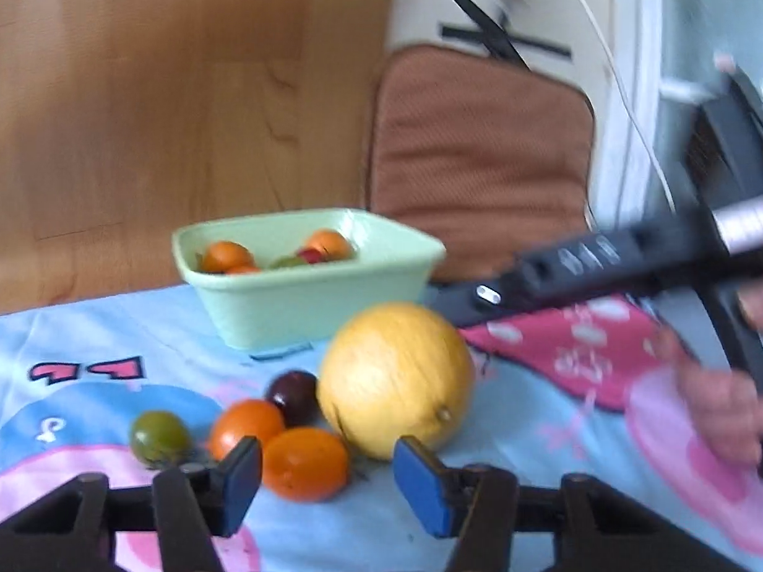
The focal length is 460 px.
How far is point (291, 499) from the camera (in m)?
0.168
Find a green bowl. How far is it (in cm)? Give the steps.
Pixel: (267, 309)
Edge pixels: (196, 290), (442, 259)
Span in the image = sqrt((442 - 196)**2 + (290 - 259)**2) = 248 px
Actual span ~ 15.5 cm
Distance = focal length * actual span / span in the image = 460 * 15.5 / 248 = 28.8 cm
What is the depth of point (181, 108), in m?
0.360
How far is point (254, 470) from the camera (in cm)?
12.5
